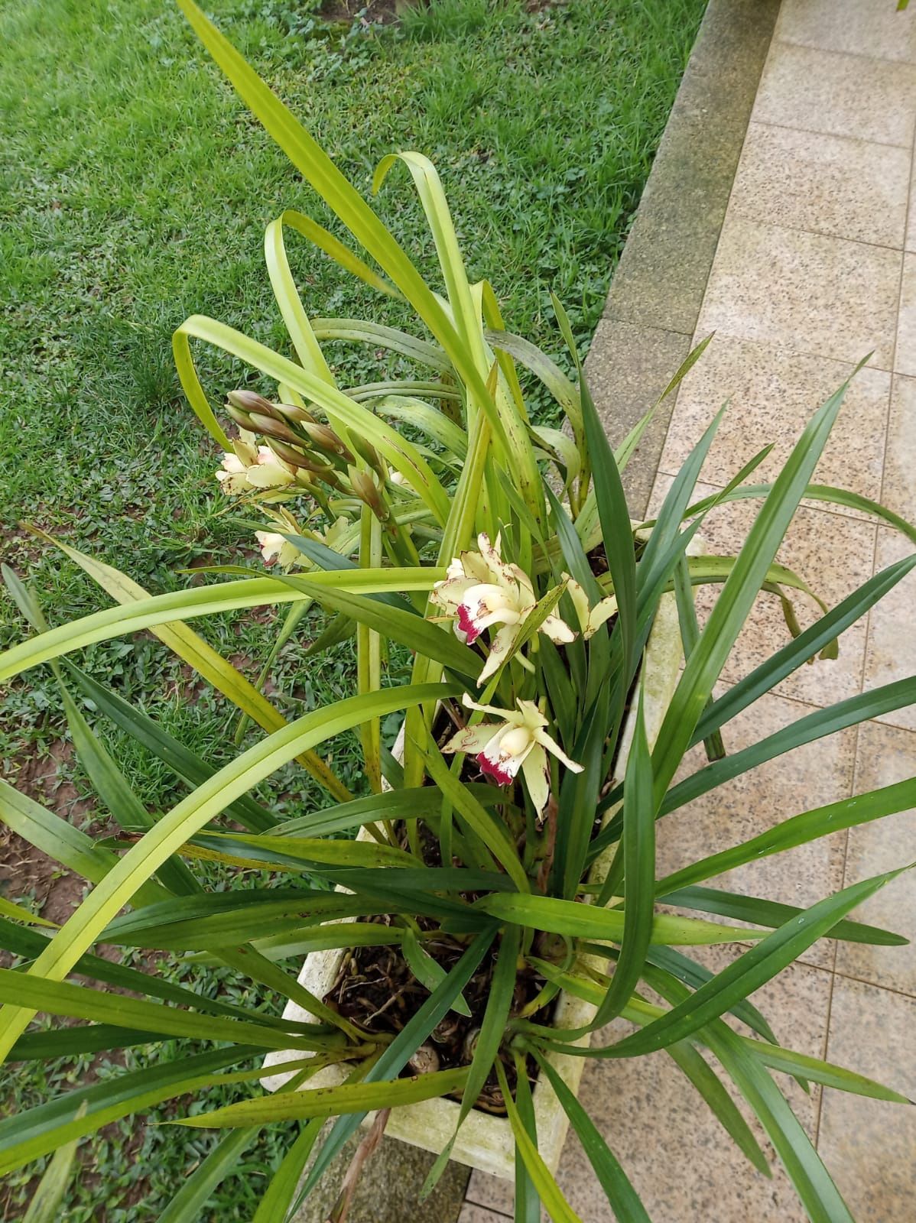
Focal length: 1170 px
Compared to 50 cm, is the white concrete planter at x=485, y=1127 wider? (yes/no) no
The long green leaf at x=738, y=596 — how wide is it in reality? approx. 2.1 cm
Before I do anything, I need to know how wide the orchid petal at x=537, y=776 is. approx. 1.5 cm
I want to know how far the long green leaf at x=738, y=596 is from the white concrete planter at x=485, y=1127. approx. 43.2 cm
